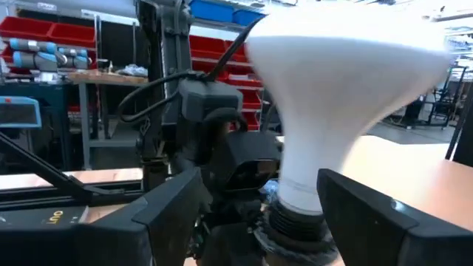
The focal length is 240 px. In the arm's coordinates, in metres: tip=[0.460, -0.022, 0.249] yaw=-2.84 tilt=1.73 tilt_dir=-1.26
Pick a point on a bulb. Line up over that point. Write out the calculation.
Bulb: pixel (349, 59)
Spot straight below the gripper: below the image
Error right in the image ≈ 0.034 m
Error up in the image ≈ 0.001 m
Image right, in the arm's axes = (cos(yaw), sin(yaw)) = (cos(-2.84), sin(-2.84)) = (-0.955, -0.297)
Image up, in the arm's axes = (-sin(yaw), cos(yaw)) = (0.297, -0.955)
Move = error right * image right + error up * image up = 0.034 * (-0.955, -0.297) + 0.001 * (0.297, -0.955) = (-0.032, -0.011) m
Target = tip + move = (0.460, -0.022) + (-0.032, -0.011) = (0.428, -0.033) m
Length of the move = sqrt((-0.032)^2 + (-0.011)^2) = 0.034 m
Lined up to begin with (within 0.02 m)? 0.034 >= 0.02, so no
